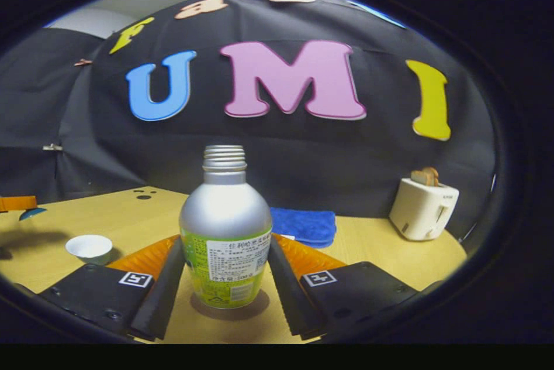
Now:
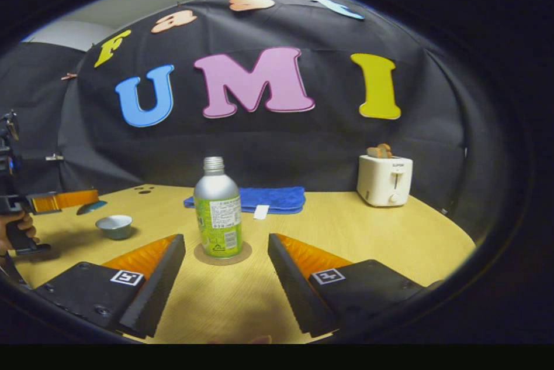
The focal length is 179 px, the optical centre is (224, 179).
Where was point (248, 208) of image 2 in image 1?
hidden
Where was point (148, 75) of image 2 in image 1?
[165, 61]
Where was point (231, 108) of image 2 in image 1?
[262, 106]
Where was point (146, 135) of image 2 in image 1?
[155, 131]
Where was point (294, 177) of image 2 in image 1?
[325, 198]
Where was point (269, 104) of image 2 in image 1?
[310, 106]
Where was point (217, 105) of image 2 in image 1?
[244, 101]
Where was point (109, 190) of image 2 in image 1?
[108, 190]
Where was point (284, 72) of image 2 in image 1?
[332, 69]
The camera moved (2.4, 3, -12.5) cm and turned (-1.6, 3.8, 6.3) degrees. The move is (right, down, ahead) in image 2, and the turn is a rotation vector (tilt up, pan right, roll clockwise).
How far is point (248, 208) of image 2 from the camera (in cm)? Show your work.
Match in image 1: hidden, so can't triangulate
Depth ≈ 48.0 cm
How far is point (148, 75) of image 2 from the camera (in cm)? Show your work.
Match in image 1: (165, 61)
Lens distortion: too large to triangulate
Depth ≈ 55.9 cm
